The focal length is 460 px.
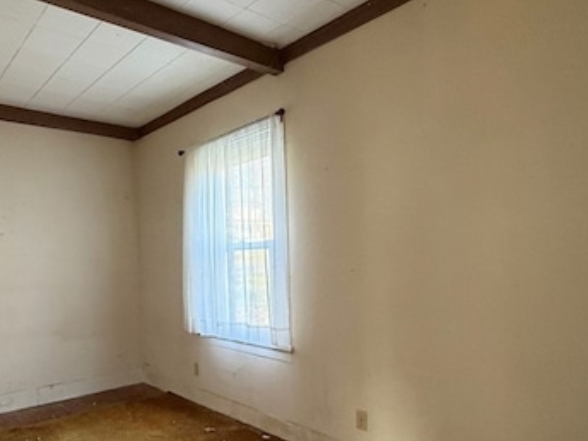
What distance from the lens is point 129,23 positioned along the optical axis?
232cm

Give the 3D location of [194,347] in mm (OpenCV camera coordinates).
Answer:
(-868, 1099, 3763)

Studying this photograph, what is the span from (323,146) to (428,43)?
2.39 ft

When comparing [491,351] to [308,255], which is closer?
[491,351]

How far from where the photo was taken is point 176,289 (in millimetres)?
3991

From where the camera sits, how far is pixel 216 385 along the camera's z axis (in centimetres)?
353

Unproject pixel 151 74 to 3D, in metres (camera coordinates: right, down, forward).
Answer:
(-1.04, -1.04, 3.27)

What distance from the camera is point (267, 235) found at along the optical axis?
316 centimetres

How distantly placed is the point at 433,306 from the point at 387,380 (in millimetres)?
481

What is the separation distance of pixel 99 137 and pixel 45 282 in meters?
1.48

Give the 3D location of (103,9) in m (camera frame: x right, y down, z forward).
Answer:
(-0.93, -1.01, 2.19)

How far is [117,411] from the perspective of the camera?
3.44 m

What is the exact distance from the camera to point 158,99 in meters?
3.78

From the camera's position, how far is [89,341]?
393cm

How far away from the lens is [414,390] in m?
2.42

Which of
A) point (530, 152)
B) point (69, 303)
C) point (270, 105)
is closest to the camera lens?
point (530, 152)

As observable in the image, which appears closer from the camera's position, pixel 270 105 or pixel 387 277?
pixel 387 277

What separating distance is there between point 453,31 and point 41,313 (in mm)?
3563

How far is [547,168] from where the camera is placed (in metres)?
2.13

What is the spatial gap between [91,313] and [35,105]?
74.9 inches

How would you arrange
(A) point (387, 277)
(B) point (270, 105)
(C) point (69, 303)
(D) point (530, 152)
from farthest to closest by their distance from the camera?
(C) point (69, 303) > (B) point (270, 105) > (A) point (387, 277) > (D) point (530, 152)

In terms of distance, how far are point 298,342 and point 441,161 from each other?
1.35m

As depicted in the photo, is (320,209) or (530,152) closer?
(530,152)
